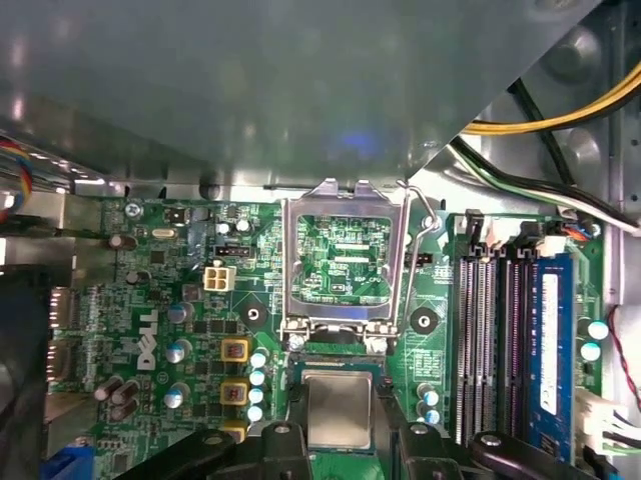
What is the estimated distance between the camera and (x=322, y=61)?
0.068 metres

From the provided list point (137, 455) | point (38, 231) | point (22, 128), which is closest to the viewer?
point (22, 128)

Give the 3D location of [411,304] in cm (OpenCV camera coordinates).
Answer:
(4.0, 2.6, 17.5)

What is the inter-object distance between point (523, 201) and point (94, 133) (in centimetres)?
17.5

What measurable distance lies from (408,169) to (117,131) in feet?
0.308

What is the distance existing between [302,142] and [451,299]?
10.3 cm

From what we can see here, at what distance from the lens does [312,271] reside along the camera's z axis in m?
0.176

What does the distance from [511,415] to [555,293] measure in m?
0.058

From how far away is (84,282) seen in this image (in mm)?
154

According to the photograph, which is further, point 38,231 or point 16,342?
point 38,231

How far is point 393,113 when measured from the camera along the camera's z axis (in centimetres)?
9.0

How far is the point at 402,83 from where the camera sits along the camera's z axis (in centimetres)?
7.4

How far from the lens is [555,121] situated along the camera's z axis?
0.460 ft

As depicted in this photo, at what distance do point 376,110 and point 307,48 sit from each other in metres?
0.028

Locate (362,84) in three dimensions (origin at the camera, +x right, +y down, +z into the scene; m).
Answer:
(0.008, -0.031, 0.076)

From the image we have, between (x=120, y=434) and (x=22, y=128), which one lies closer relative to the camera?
(x=22, y=128)

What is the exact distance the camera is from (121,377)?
17.4cm

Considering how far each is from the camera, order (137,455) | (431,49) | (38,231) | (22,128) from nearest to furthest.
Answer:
(431,49)
(22,128)
(38,231)
(137,455)

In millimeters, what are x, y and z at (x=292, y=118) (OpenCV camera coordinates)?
(-7, -31, 96)

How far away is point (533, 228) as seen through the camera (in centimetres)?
15.9

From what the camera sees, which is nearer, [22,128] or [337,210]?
[22,128]

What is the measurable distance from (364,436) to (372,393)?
0.019 metres

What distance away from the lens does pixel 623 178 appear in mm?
184
